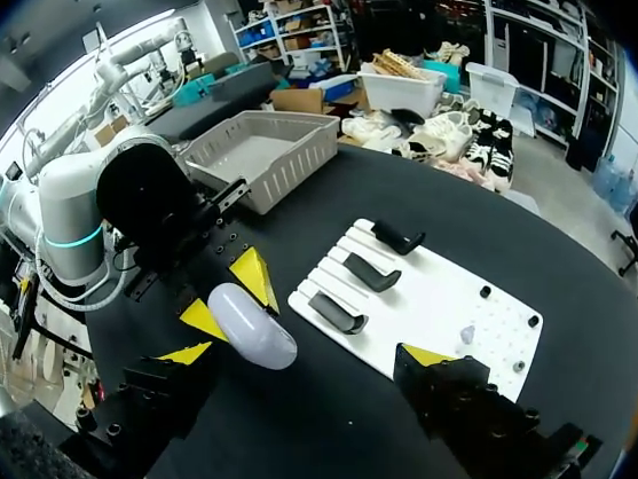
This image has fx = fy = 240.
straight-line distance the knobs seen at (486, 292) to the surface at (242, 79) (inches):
55
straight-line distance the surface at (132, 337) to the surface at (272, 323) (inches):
15
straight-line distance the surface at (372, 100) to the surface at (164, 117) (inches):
68
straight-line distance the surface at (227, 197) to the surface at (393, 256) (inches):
8
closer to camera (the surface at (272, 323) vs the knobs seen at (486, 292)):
surface at (272, 323)
